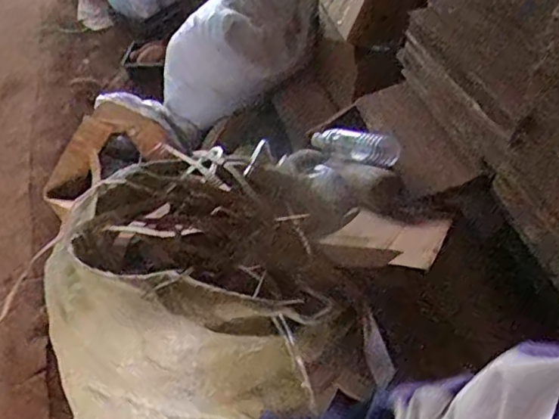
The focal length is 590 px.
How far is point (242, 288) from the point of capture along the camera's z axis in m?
0.808

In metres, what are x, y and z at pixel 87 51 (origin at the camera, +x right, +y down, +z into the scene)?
(-0.827, -0.684, 2.584)

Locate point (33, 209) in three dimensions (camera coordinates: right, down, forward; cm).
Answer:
(-77.9, -0.1, 191.3)

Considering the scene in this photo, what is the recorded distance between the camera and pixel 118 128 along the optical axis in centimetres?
205.9

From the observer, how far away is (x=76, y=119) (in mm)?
2129

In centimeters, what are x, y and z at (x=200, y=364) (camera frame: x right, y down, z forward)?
(-9.7, 19.2, 73.0)

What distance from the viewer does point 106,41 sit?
9.064ft

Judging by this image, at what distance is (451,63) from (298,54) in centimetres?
74.0

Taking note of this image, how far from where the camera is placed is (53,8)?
2.650m

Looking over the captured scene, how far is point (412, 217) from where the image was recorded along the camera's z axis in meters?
1.119

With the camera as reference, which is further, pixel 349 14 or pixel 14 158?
pixel 14 158

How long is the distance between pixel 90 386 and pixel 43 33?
213.6 centimetres

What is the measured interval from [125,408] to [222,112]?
141.1cm

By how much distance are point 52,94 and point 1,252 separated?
2.191ft

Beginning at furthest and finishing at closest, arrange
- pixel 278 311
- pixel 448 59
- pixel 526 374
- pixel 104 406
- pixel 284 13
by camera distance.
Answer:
pixel 284 13
pixel 448 59
pixel 104 406
pixel 278 311
pixel 526 374

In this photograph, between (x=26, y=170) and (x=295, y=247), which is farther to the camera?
(x=26, y=170)

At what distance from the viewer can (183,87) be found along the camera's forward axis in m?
2.037

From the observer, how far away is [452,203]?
1.140 metres

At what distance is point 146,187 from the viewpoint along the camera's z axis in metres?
0.878

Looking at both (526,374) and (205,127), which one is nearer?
(526,374)

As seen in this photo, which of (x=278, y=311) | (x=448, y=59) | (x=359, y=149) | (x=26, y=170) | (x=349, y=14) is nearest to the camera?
(x=278, y=311)

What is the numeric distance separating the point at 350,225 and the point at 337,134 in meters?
0.232

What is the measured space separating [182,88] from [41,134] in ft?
1.762
